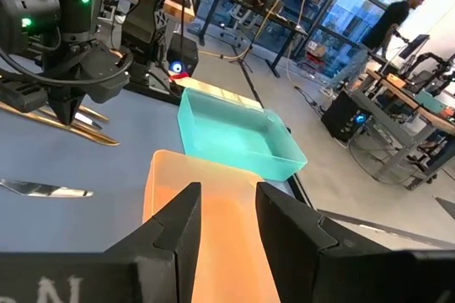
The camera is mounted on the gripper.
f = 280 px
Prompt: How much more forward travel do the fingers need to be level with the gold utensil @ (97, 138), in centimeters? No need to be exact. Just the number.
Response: 33

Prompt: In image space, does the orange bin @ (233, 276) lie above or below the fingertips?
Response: Below.

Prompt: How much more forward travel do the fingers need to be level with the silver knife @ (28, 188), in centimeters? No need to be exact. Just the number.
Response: 20

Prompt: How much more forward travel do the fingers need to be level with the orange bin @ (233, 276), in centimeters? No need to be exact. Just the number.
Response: 18

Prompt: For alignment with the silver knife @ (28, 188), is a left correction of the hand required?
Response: Yes.

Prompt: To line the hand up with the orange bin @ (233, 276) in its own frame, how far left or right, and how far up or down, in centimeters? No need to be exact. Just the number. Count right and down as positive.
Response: (2, 23)

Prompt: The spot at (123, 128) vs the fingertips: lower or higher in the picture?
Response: Higher.

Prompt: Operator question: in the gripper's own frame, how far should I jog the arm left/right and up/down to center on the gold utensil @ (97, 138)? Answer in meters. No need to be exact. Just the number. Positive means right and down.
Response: (-0.19, 0.09)

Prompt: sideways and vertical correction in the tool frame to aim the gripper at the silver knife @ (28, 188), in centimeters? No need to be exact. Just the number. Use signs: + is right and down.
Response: (-23, 11)

